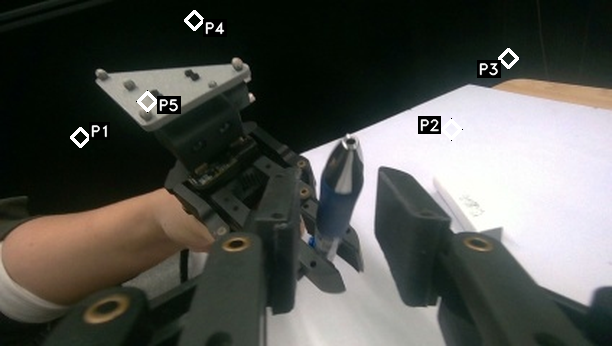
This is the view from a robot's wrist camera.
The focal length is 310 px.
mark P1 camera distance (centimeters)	57
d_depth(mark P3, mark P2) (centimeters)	76
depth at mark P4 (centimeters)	60
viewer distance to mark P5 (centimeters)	17
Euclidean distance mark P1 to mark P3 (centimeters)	138
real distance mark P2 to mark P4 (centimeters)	50
